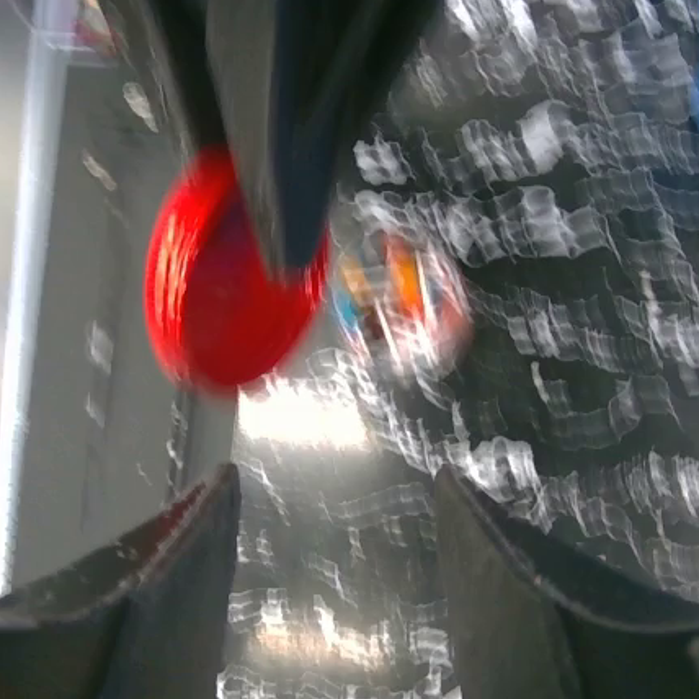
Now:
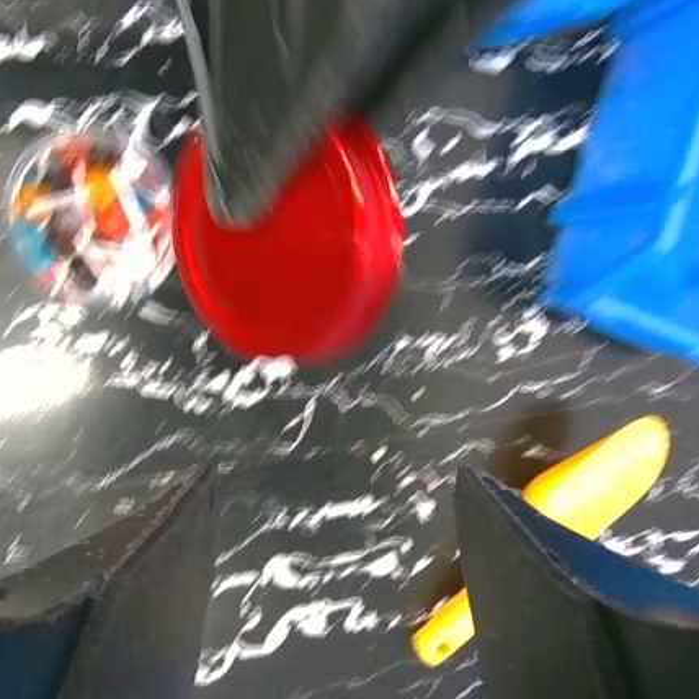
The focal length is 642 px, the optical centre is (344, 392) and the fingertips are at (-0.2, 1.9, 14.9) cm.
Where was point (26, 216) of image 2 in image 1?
[348, 285]
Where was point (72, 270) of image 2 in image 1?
[371, 333]
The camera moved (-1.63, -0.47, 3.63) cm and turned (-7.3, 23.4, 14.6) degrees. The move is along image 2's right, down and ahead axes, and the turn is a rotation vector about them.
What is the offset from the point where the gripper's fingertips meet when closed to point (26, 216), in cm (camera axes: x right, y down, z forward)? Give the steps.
In image 1: (348, 285)
Lens distortion: small, but the point shifts too little to triangulate reliably
Depth ≈ 25.3 cm
Right of the camera ≈ -12.7 cm
Down from the camera ≈ -7.0 cm
From the fingertips = (right, down, depth) - fingertips = (-12.7, -7.0, 25.3) - (-0.2, 1.9, 14.9) = (-12.5, -8.9, 10.4) cm
Between the fingers? no
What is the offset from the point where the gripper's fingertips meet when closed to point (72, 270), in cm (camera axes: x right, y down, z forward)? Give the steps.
In image 1: (371, 333)
Lens distortion: small
Without the rotation = (371, 333) rotated by (7.3, -23.4, -14.6) degrees = (69, 272)
Disparity in x = 69 - 72 = -3 px, too small to triangulate
Depth ≈ 27.0 cm
Right of the camera = (x - centre x) * depth / focal length = (72 - 344) * 27.0 / 642 = -11.4 cm
Down from the camera = (y - centre y) * depth / focal length = (270 - 392) * 27.0 / 642 = -5.1 cm
From the fingertips = (right, down, depth) - fingertips = (-11.4, -5.1, 27.0) - (-0.2, 1.9, 14.9) = (-11.2, -7.0, 12.1) cm
Between the fingers? no
